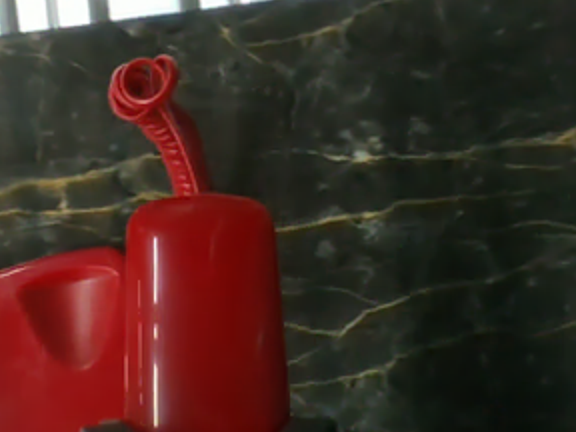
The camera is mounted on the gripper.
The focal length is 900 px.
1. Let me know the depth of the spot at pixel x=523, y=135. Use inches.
15.2 inches
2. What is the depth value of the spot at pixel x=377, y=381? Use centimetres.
39.1 centimetres
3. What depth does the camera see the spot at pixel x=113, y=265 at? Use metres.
0.366 metres
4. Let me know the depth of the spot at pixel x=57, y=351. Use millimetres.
359 millimetres
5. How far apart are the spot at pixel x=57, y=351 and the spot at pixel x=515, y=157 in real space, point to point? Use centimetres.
20.6 centimetres
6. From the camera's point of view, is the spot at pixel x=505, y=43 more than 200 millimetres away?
yes
